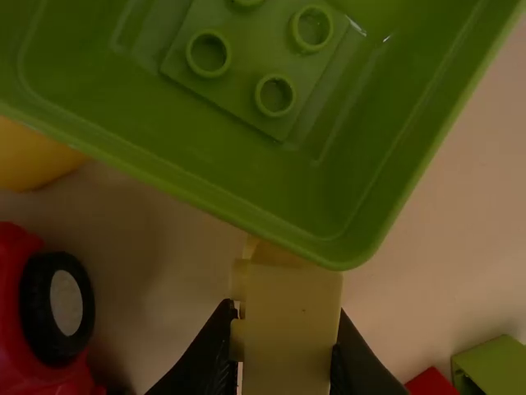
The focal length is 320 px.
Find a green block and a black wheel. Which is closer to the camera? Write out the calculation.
Green block: at (491, 368), depth ≈ 12.6 cm
Black wheel: at (57, 300), depth ≈ 7.8 cm
Compare the depths: 7.8 < 12.6
Closer: black wheel
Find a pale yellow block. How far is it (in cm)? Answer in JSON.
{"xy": [34, 160], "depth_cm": 7.4}
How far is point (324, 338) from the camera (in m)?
0.06
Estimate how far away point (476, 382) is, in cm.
12.5
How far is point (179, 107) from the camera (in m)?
0.07
